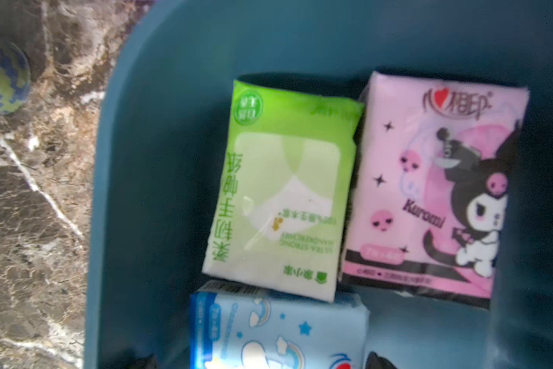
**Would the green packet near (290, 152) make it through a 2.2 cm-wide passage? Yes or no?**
No.

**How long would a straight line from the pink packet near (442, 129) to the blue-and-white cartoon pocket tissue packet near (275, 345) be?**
9 cm.

